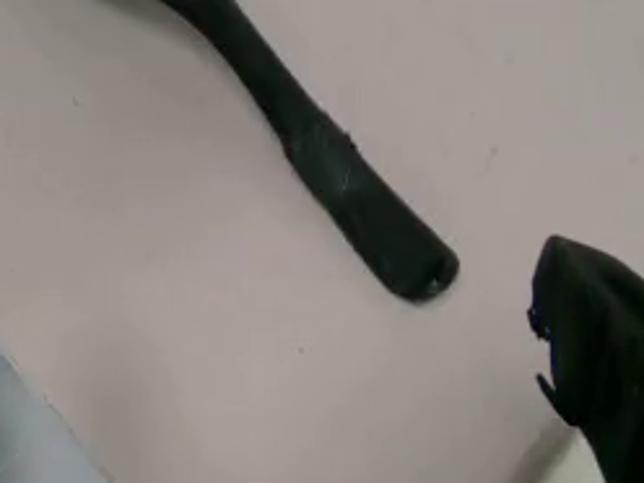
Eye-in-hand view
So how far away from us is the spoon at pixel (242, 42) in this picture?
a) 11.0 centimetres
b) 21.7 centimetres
b

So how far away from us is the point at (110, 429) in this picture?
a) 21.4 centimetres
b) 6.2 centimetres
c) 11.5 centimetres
a

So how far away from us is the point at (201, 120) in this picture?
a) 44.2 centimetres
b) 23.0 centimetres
b

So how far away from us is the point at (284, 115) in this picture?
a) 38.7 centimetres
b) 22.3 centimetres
b

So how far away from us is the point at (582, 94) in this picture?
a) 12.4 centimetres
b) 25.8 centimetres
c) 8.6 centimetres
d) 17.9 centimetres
b

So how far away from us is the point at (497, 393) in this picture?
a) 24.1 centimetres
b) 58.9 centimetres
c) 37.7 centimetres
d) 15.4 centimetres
a

